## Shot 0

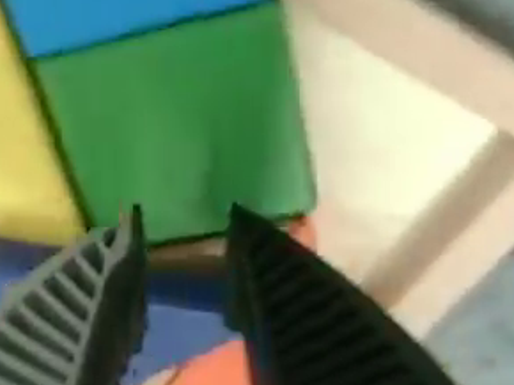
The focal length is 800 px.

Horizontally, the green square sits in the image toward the left.
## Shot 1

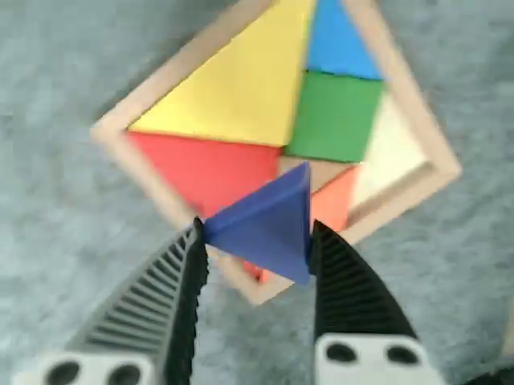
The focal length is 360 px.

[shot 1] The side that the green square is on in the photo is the right.
